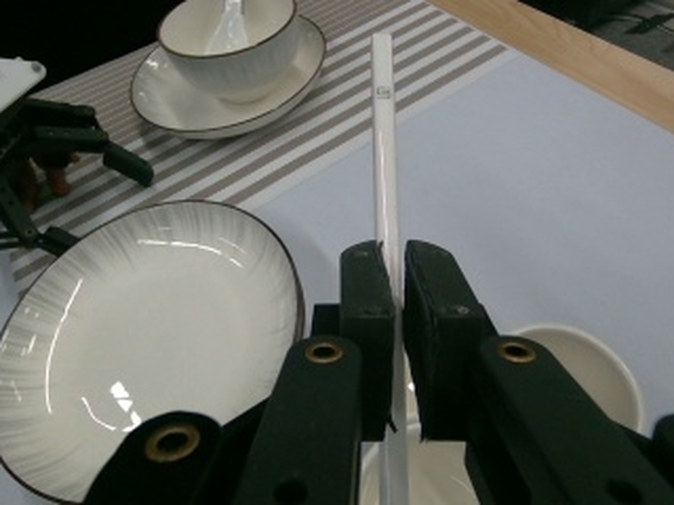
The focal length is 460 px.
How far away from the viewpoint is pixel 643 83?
0.388 metres

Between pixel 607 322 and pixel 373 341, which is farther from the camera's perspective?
pixel 607 322

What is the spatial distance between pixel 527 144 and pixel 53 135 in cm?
35.3

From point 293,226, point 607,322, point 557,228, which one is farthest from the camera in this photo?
point 293,226

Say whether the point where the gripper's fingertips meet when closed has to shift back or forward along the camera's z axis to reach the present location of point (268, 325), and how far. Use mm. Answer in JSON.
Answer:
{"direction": "forward", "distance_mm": 159}

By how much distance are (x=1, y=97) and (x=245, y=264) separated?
17.6 cm

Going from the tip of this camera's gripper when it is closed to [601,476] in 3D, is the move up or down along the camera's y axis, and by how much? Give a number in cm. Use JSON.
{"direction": "down", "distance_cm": 1.7}

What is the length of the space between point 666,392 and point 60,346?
34.7 centimetres

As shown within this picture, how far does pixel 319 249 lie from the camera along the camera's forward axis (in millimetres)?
320

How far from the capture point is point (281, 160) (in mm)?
376

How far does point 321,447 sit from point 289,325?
20.2 centimetres

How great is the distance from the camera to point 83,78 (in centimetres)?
49.9

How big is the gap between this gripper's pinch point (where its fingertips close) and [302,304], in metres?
0.143

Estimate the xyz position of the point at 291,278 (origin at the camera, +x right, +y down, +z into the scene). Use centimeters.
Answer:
(-2.5, 1.5, 26.0)

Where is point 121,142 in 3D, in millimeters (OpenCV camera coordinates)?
(-198, -102, 426)

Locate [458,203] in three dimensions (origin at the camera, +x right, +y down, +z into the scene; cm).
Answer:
(8.6, -3.5, 32.3)

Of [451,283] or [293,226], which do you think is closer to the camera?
[451,283]

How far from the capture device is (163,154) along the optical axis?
1.333 feet

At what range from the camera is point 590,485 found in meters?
0.046

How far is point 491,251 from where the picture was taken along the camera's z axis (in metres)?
0.296

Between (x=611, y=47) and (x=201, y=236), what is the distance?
0.412m

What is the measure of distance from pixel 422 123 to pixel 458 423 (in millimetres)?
331

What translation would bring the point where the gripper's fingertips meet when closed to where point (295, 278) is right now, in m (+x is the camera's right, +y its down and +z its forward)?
(-0.036, 0.008, 0.146)

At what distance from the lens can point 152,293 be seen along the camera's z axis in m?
0.307

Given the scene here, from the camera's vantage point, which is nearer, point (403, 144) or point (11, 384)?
point (11, 384)

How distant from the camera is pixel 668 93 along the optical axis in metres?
0.376

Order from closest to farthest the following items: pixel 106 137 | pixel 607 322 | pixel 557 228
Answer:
pixel 607 322 < pixel 557 228 < pixel 106 137
